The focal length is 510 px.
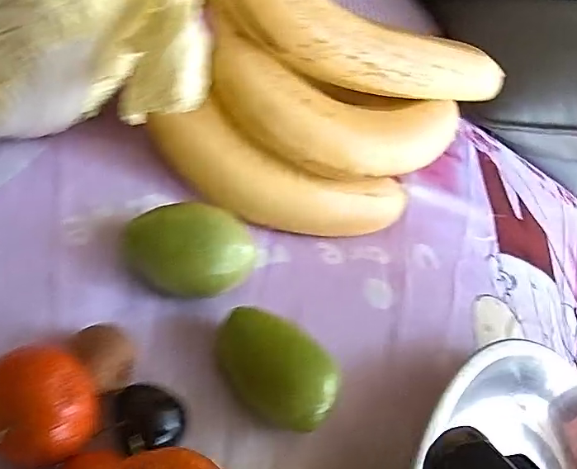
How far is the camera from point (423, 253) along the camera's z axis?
0.306m

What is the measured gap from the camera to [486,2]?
1.706 ft

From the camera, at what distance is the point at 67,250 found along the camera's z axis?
192 millimetres

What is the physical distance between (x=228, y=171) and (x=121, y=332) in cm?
9.3

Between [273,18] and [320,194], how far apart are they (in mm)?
91

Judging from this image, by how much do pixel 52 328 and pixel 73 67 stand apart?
0.100 metres

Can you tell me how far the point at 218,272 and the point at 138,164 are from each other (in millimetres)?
74

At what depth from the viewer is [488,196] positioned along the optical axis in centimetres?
39.3

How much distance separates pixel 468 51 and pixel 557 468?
0.831 ft

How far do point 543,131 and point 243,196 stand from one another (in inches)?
15.24

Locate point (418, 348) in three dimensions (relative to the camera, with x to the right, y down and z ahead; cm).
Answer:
(6.9, 5.5, 25.5)

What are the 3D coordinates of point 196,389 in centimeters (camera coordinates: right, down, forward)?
(-3.5, 6.0, 18.9)

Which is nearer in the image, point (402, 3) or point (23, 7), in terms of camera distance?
point (23, 7)

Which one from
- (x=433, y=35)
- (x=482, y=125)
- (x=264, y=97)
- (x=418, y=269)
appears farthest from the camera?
(x=433, y=35)

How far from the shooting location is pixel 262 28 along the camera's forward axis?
0.205 meters

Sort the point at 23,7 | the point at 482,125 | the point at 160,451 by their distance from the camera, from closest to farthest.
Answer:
the point at 160,451, the point at 23,7, the point at 482,125

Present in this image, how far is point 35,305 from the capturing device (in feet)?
0.569

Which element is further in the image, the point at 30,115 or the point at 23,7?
the point at 30,115

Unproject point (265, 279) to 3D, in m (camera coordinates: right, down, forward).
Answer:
(-0.011, 0.021, 0.236)

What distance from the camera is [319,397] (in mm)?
182

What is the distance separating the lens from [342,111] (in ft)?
0.776

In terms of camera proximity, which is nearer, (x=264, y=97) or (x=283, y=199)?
(x=264, y=97)

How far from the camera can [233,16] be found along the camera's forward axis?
20.6cm
